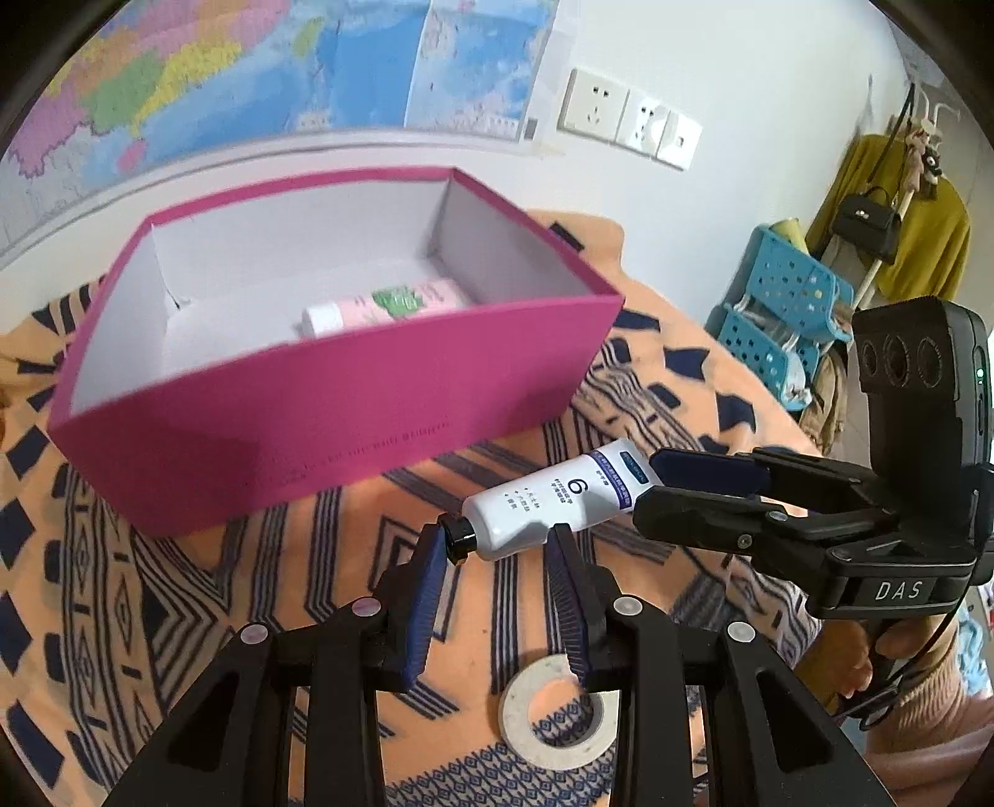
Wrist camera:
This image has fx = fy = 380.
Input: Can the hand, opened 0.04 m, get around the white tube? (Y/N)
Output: Y.
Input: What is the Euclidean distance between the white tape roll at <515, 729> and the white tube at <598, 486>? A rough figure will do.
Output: The distance is about 0.11 m.
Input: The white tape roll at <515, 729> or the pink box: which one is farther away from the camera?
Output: Farther: the white tape roll
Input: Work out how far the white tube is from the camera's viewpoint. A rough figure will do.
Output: Roughly 0.14 m.
